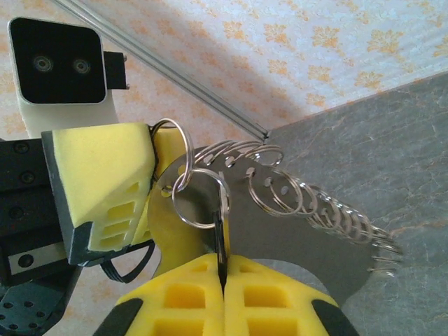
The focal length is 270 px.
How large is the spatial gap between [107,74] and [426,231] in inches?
15.38

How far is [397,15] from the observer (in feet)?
1.288

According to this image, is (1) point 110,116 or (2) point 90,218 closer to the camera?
(2) point 90,218

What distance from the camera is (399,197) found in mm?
392

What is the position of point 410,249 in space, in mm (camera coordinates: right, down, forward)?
(233, 107, 343)

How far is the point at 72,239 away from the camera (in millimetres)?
97

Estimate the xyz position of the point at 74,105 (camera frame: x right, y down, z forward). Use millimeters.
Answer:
(-84, -33, 150)

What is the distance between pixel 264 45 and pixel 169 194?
0.544 metres

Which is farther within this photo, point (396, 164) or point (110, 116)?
point (396, 164)

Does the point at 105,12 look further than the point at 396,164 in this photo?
Yes

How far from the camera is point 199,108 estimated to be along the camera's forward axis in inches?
33.50

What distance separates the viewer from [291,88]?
2.146ft

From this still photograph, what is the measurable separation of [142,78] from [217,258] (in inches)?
31.00

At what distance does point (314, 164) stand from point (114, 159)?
55.6cm

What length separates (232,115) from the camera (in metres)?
0.873

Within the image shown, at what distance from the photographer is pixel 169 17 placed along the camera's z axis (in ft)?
2.006

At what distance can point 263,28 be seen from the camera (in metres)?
0.524
